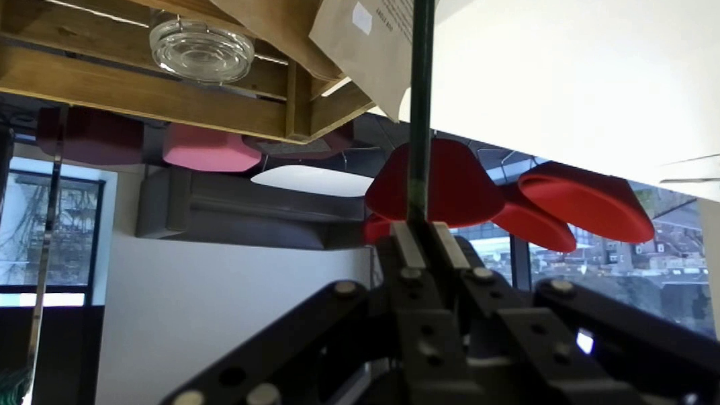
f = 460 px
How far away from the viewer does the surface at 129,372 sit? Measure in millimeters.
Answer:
3684
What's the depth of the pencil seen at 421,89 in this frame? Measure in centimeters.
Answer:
16.7
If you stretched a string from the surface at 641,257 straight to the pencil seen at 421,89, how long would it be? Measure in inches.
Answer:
177.5
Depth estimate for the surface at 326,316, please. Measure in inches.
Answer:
4.3
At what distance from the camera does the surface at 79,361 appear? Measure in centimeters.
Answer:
261.3
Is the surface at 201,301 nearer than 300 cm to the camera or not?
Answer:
No.
